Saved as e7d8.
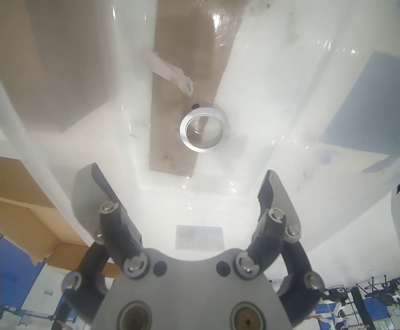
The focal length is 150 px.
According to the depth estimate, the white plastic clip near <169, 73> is 139 mm from the camera.
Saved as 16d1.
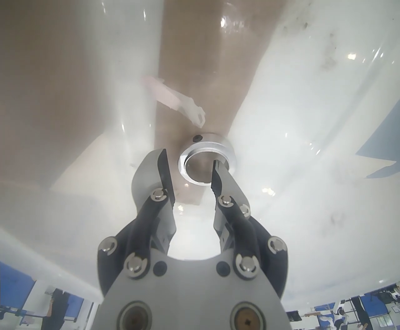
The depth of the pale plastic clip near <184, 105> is 120 mm.
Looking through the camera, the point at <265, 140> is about 136 mm away.
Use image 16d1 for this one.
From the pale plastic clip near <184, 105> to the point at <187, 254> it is 305 mm.
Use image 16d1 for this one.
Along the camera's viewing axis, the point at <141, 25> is 88 mm out.
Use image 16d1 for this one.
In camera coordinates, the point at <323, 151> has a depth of 139 mm.
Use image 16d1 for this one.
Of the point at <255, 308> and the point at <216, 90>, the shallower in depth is the point at <255, 308>.
